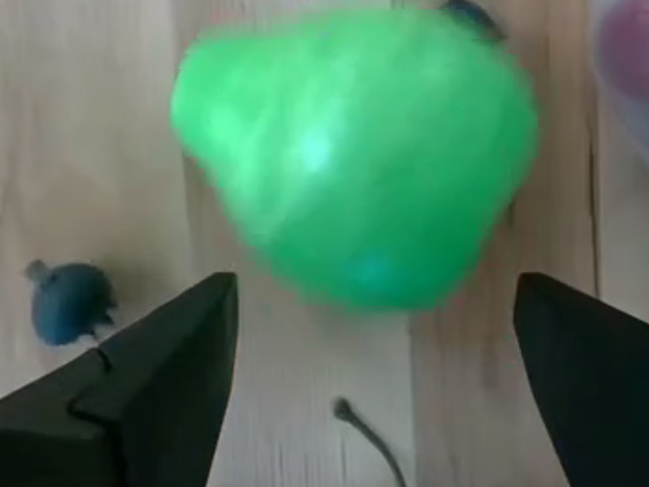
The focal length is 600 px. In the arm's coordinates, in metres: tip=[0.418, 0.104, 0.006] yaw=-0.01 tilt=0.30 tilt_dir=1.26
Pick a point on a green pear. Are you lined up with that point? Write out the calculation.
Green pear: pixel (358, 156)
Going straight down, the gripper lands at: (377, 288)
Gap right in the picture ≈ -0.008 m
Gap up in the picture ≈ 0.027 m
Picture right, in the arm's axes = (cos(yaw), sin(yaw)) = (cos(-0.01), sin(-0.01)) = (1.000, -0.010)
Picture up, in the arm's axes = (-sin(yaw), cos(yaw)) = (0.010, 1.000)
Move = gap right × picture right + gap up × picture up = -0.008 × (1.000, -0.010) + 0.027 × (0.010, 1.000) = (-0.008, 0.027) m
Target = tip + move = (0.418, 0.104) + (-0.008, 0.027) = (0.410, 0.131) m
Length of the move = √((-0.008)² + 0.027²) = 0.028 m
Lined up (within 0.02 m)? 0.028 ≥ 0.02, so no
